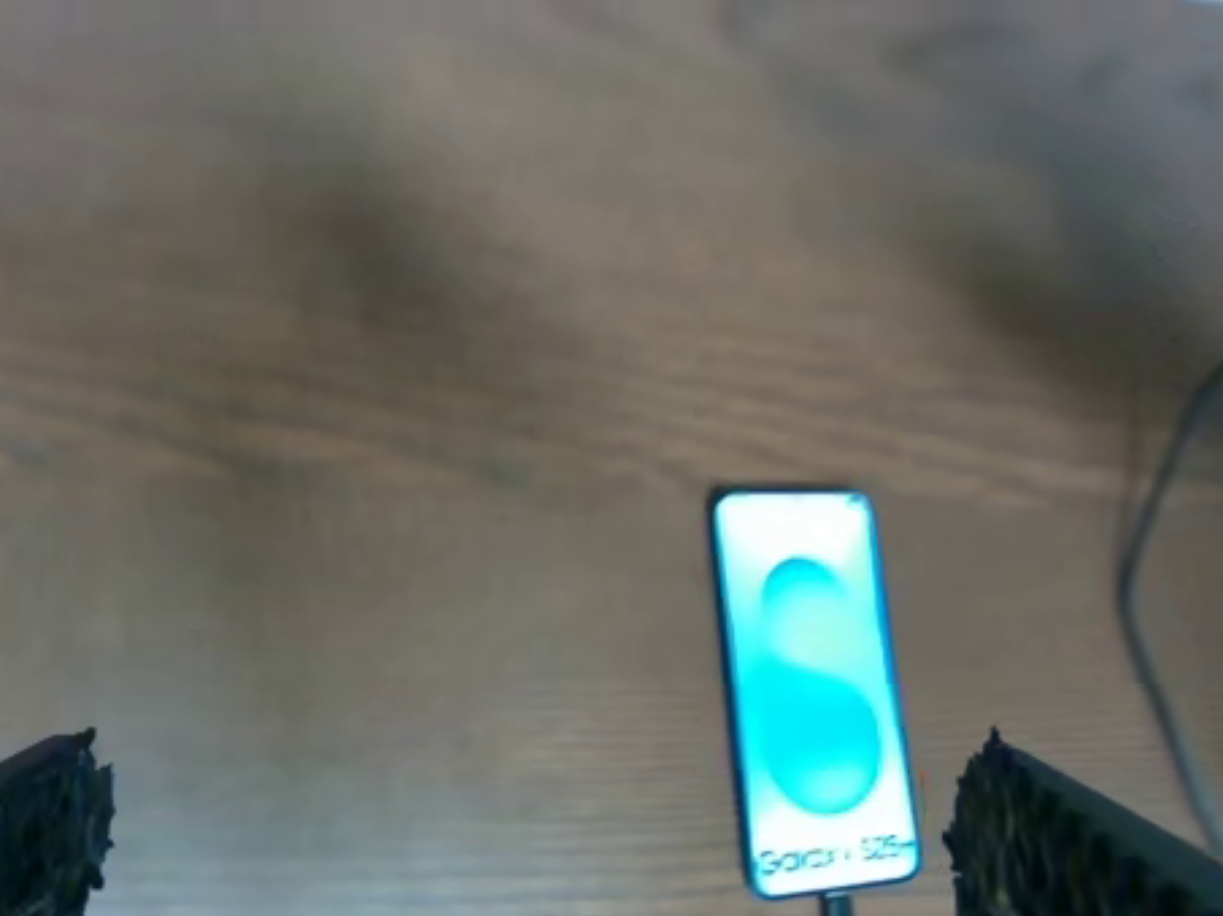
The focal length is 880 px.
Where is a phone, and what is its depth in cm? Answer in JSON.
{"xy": [811, 679], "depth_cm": 35.3}
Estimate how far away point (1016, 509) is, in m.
0.416
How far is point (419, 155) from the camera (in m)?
0.370
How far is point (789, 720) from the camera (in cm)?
34.6
